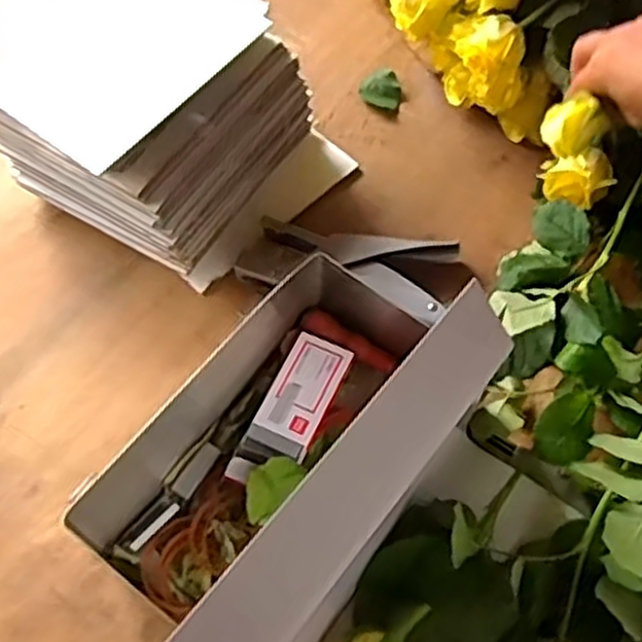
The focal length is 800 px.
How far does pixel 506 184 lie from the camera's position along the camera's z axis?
1.954 ft

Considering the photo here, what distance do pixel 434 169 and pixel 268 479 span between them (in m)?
0.279

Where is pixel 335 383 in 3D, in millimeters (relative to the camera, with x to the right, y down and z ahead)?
(11, 38, 505)

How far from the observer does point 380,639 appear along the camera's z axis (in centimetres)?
41.9

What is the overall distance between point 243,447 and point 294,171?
0.765 ft

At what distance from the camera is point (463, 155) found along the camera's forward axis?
0.610 meters

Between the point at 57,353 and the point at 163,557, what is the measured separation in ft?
0.553

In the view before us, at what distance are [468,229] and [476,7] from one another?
0.162 m

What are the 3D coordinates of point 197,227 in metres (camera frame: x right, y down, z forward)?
(-0.081, -0.064, 0.546)

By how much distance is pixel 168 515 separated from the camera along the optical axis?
19.14 inches

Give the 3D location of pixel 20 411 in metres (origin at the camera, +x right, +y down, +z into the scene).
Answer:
(-0.196, 0.058, 0.545)

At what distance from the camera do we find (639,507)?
399 millimetres

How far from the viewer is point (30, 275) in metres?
0.593

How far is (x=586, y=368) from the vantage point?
0.462 meters

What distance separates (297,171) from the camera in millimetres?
617

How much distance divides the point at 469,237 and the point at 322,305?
0.426 ft

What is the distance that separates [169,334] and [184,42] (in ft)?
0.645

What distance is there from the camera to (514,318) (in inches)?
18.88
